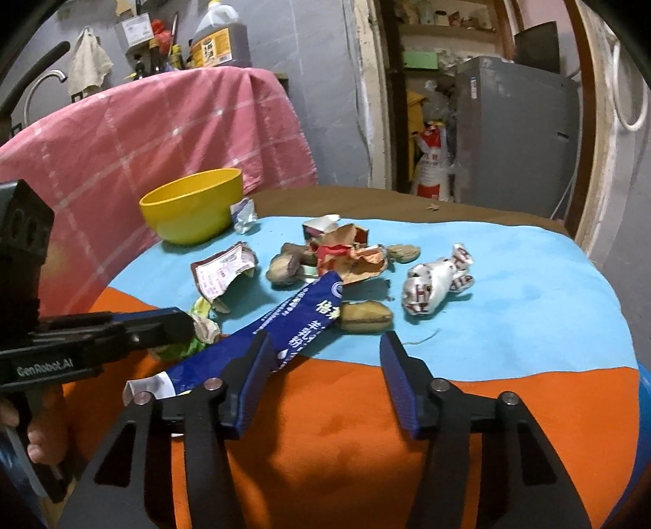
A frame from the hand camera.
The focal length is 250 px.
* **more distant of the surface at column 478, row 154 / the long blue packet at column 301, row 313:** surface at column 478, row 154
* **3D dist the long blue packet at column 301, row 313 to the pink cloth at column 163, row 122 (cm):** 35.3
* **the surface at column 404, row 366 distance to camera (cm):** 8.7
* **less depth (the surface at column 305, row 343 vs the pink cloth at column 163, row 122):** surface at column 305, row 343
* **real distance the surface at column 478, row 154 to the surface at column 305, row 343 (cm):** 102.2
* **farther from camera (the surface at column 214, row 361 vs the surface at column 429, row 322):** surface at column 429, row 322
